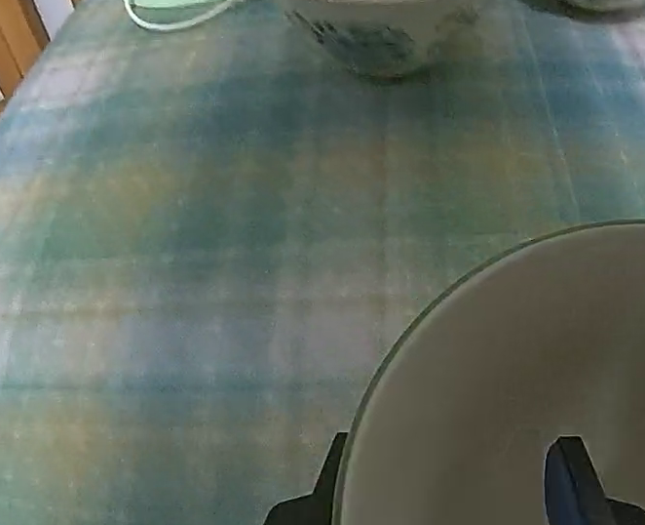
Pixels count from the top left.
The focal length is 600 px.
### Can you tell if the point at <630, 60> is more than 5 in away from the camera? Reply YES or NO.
YES

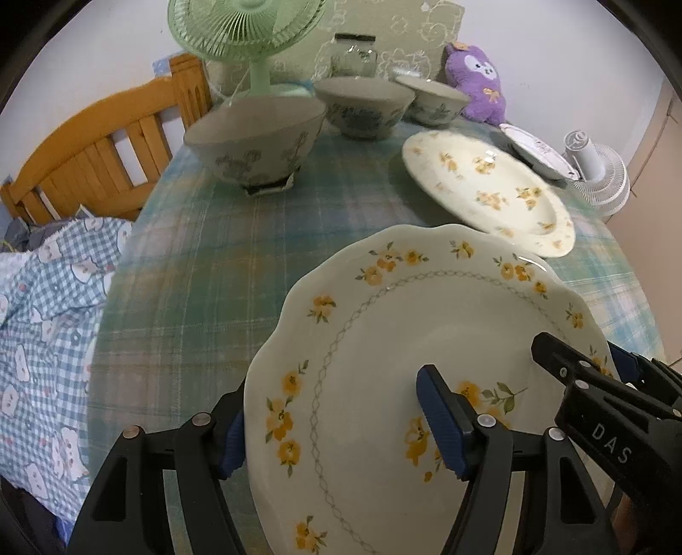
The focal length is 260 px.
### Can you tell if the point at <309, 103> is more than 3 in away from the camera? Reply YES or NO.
YES

